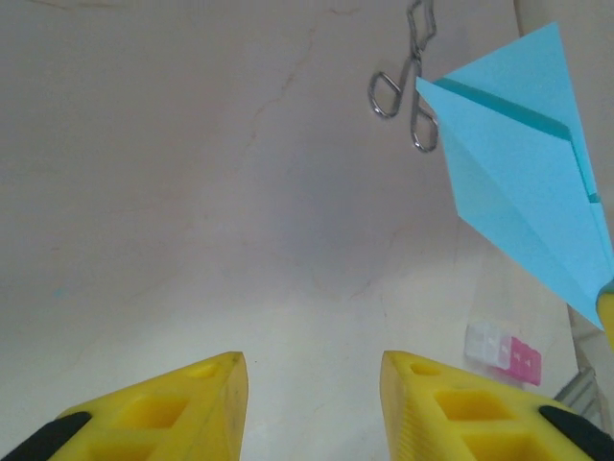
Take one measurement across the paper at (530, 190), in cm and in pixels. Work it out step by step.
Actual span ≈ 16.2 cm
Endpoints: (486, 55), (567, 302)
Span in the image = sqrt((567 - 486)^2 + (302 - 55)^2) = 260 px
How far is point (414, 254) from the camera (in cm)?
37.1
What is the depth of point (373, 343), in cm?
31.9
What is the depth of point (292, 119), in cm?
29.5
